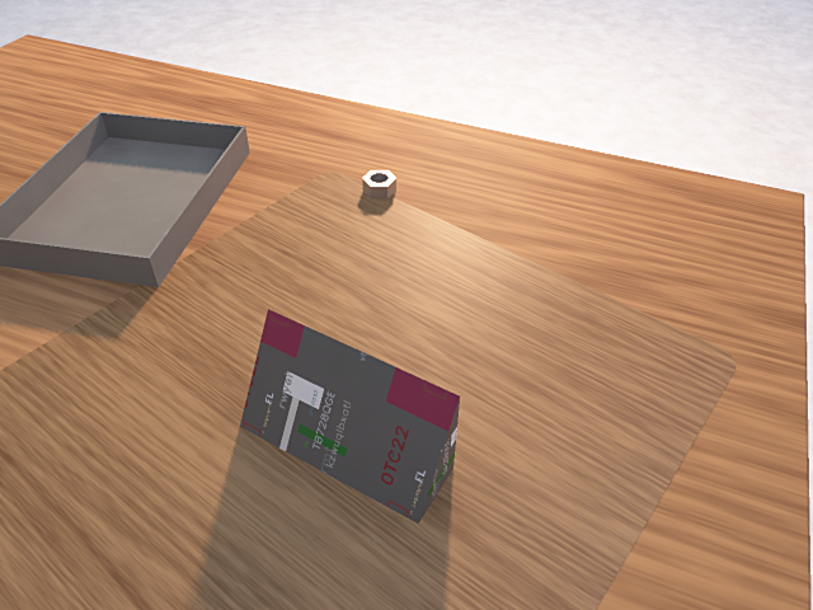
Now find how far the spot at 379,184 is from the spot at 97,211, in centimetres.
24.0
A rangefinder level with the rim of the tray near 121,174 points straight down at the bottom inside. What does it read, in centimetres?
2.6
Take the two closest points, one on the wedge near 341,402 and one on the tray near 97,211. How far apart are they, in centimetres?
14.0
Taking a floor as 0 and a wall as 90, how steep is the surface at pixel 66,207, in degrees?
0
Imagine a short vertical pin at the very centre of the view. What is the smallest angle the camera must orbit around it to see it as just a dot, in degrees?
47
